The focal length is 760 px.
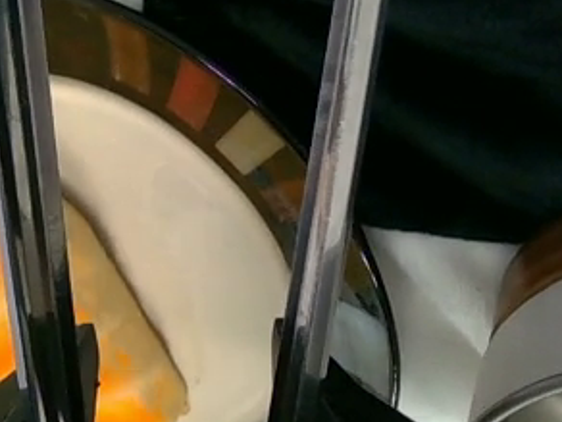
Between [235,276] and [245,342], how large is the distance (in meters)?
0.027

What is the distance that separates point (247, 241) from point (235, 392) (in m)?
0.068

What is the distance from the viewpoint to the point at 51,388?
0.094 m

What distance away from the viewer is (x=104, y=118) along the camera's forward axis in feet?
0.734

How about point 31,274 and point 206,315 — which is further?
point 206,315

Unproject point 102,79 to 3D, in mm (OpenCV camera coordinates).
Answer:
(-50, -36, 210)

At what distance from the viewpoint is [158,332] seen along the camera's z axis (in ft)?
0.878

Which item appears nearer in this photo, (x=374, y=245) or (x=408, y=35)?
(x=408, y=35)

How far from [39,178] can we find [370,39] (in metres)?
0.038

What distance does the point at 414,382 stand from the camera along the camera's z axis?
238 mm

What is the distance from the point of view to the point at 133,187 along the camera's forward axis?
0.774 feet

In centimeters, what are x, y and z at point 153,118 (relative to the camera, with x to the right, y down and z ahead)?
(-3.7, -2.6, 21.5)

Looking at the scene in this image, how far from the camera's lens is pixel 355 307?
212mm

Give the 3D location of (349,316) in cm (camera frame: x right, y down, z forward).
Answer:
(1.9, 3.0, 21.5)

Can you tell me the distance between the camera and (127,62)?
0.655 ft

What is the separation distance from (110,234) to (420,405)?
11.4 cm

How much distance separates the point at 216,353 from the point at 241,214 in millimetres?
63

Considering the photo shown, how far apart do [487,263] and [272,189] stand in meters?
0.061

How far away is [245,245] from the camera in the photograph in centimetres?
22.9

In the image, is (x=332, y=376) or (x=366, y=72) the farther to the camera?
(x=332, y=376)

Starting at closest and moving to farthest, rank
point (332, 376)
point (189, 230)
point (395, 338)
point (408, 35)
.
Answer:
point (332, 376) < point (408, 35) < point (395, 338) < point (189, 230)

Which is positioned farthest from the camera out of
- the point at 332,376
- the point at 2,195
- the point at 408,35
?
the point at 408,35

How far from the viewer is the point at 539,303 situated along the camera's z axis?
164 mm
